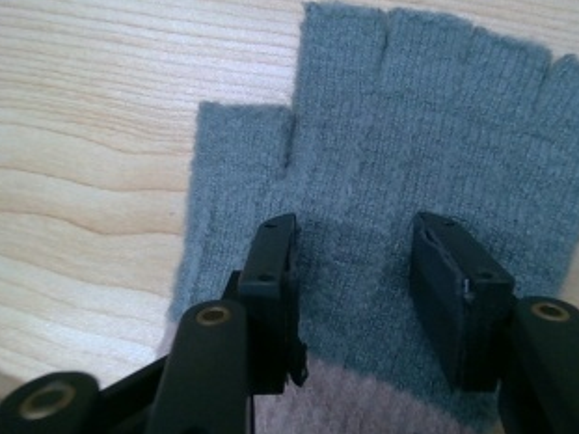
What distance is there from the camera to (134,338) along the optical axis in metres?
0.13

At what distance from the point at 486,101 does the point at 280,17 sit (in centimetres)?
7.0

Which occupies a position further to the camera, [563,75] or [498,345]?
[563,75]

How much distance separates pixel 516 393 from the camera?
6.2cm

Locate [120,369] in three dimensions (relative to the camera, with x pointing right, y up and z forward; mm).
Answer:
(-50, -46, 125)

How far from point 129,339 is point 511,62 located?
0.14 m

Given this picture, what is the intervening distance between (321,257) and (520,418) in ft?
0.17

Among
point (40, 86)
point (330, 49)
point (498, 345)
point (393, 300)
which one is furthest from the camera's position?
point (40, 86)

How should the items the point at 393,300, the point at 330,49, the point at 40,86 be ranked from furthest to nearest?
the point at 40,86 > the point at 330,49 > the point at 393,300

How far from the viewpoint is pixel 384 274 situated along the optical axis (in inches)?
3.72

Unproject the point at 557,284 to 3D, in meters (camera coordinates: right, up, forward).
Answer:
(0.070, -0.017, 0.099)

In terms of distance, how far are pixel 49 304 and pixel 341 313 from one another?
9.4 cm

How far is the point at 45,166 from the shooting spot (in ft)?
0.47

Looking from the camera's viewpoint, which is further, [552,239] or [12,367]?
[12,367]

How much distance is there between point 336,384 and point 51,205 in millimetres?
108

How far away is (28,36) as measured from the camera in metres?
0.15

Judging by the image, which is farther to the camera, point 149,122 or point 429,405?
point 149,122

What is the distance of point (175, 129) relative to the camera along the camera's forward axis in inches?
5.25

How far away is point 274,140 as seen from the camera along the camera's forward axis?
0.408ft

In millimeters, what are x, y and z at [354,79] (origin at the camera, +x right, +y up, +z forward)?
(20, 42, 122)

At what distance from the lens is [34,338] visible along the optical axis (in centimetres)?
13.3

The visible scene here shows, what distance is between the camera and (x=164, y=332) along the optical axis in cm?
12.4

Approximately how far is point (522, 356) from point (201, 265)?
3.55 inches
